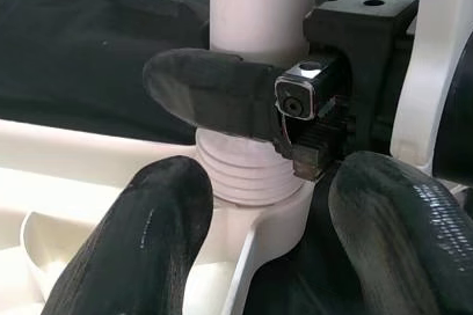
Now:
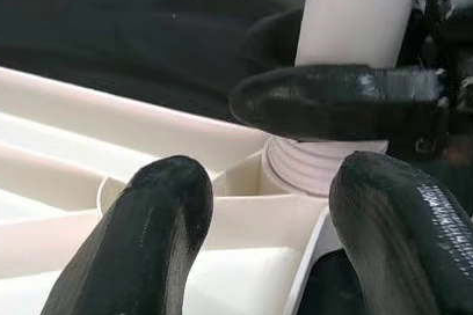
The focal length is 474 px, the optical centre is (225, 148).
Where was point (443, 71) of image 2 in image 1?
moved
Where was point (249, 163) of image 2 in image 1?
hidden
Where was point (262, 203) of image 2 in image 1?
hidden
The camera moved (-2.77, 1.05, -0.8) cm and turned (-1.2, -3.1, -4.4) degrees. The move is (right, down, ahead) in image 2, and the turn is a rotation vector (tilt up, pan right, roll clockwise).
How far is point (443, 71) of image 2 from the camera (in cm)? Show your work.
In image 1: it moved, so can't triangulate
Estimated depth: about 15.6 cm
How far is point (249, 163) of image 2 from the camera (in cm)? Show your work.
In image 1: hidden, so can't triangulate
Estimated depth: about 22.2 cm
